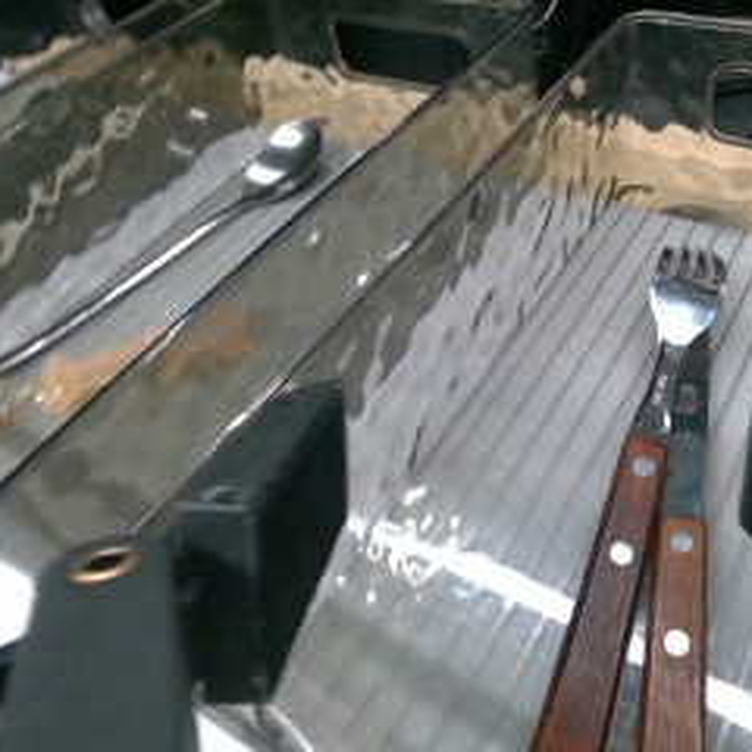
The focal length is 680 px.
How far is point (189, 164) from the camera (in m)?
0.346
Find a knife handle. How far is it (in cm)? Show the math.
Pixel: (584, 687)
Edges: (582, 591), (636, 607)
Apparent span = √((636 − 582)² + (607 − 591)²) = 56 px
True span ≈ 1.4 cm
Distance from the camera = focal length × true span / apparent span = 680 × 1.4 / 56 = 17.0 cm
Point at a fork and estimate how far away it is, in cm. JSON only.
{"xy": [687, 283], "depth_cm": 24.7}
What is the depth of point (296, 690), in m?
0.183
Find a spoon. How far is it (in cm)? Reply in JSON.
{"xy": [277, 170], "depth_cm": 32.3}
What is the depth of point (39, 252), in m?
0.308
